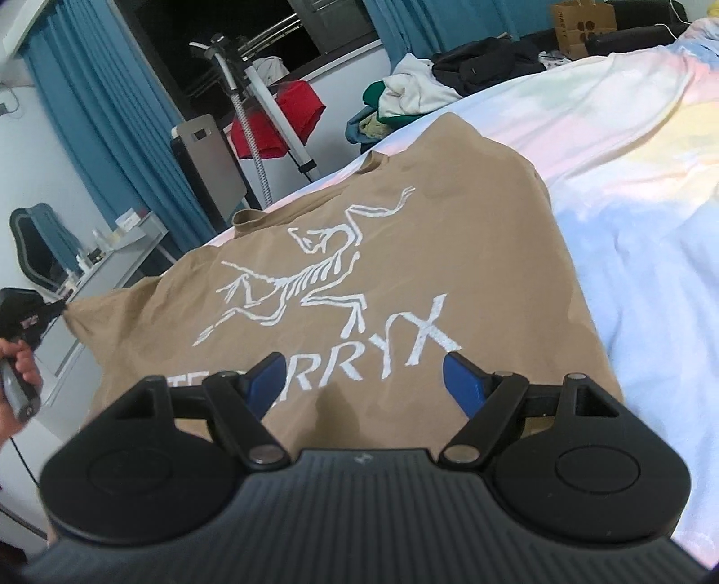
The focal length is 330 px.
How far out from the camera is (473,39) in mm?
1232

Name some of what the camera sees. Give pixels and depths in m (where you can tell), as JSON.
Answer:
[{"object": "tan T-shirt", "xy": [360, 279]}, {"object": "pastel bed sheet", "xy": [628, 189], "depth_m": 0.215}]

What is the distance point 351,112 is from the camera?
1490 millimetres

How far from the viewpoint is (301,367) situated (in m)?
0.229

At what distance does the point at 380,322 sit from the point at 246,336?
14.4cm

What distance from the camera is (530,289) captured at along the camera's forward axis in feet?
0.559

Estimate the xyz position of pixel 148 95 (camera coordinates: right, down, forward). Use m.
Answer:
(-1.189, -1.028, 1.327)

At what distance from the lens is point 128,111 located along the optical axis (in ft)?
4.437

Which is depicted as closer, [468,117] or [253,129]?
[468,117]

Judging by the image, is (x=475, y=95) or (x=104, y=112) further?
(x=104, y=112)

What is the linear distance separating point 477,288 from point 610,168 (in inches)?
7.89

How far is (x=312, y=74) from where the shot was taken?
4.533 feet

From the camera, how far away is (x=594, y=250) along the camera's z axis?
195 mm

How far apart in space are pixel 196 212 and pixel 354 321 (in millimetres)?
1829

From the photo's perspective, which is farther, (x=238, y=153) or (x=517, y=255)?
(x=238, y=153)

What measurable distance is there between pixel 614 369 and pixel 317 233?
0.314 m

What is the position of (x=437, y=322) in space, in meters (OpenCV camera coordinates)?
(0.043, 0.024, 0.200)

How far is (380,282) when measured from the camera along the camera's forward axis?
256mm
